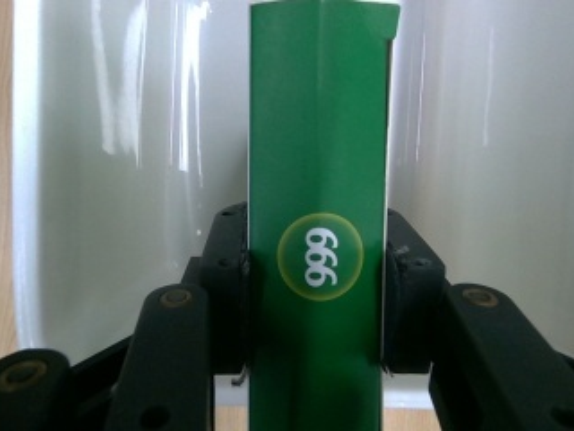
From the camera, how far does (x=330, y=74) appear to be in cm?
7.5

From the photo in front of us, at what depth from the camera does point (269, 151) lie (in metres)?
0.078

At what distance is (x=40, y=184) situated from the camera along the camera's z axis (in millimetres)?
106

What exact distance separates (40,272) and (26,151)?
0.034 metres

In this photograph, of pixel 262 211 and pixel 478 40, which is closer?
pixel 262 211

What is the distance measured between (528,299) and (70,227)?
0.768ft

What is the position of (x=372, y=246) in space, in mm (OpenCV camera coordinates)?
(17, 6, 79)

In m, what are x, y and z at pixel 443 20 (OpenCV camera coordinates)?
(0.091, -0.113, 0.228)

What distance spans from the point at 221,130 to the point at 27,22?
131 millimetres

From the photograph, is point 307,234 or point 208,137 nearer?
point 307,234

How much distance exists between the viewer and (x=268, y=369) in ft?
0.269

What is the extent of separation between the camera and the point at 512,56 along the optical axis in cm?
23.2

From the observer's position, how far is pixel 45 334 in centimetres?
10.9

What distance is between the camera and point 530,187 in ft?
0.756

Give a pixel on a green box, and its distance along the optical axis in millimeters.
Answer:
[318, 180], 77 millimeters

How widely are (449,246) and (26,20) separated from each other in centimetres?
23.1

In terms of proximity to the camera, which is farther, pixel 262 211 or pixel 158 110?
pixel 158 110

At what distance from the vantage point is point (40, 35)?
4.07 inches
